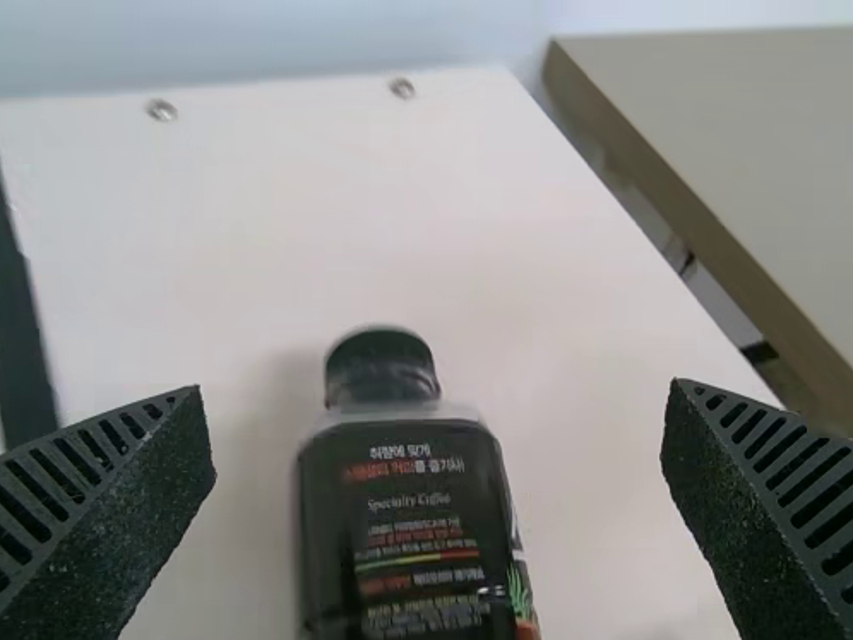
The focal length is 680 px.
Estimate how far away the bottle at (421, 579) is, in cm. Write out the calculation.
Actual span ~ 6.1 cm
Edge pixels: (298, 594), (527, 568)
Span in the image = sqrt((527 - 298)**2 + (594 - 568)**2) = 230 px
Distance from the camera = focal length * actual span / span in the image = 680 * 6.1 / 230 = 18.0 cm
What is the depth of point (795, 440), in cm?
9.0
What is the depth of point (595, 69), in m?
0.46
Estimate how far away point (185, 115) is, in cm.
35.4
